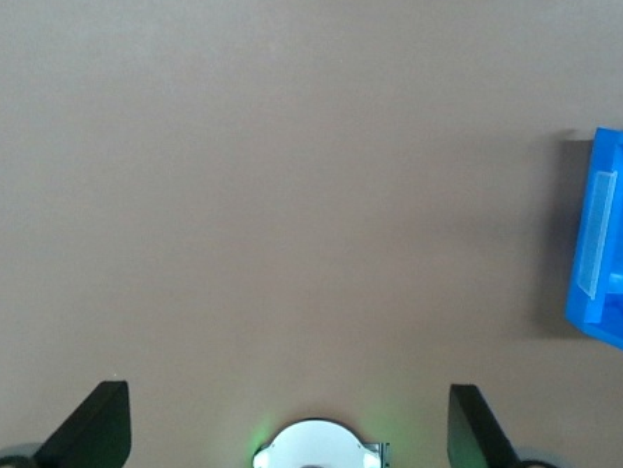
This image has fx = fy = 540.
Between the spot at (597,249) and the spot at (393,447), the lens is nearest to the spot at (597,249).
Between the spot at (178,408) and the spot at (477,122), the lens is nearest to the spot at (477,122).
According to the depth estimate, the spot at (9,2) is 25.4 in from the camera.
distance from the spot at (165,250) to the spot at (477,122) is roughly 17.0 in
